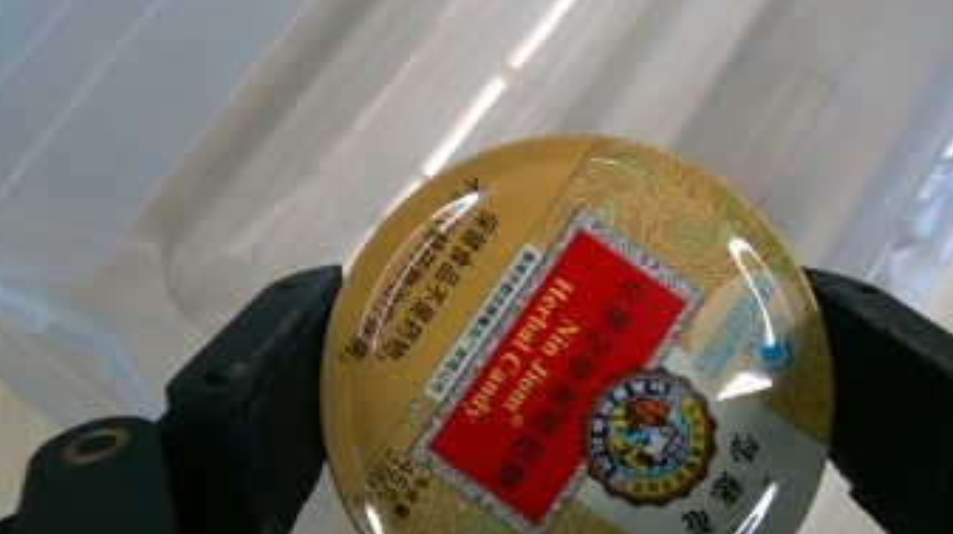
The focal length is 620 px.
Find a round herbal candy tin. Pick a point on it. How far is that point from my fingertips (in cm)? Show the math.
Where the fingertips would meet: at (564, 306), depth ≈ 11.4 cm
Round herbal candy tin: at (575, 396), depth ≈ 7.8 cm
Ahead = object depth − fingertip depth = 7.8 − 11.4 = -3.6 cm
Right of the fingertips ≈ -0.2 cm
Down from the fingertips ≈ 0.9 cm
Straight-line distance = √(ahead² + right² + down²) = √((-3.6)² + (-0.2)² + 0.9²) = 3.7 cm
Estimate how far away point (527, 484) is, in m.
0.077
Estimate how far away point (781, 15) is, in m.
0.245
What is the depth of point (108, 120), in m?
0.235
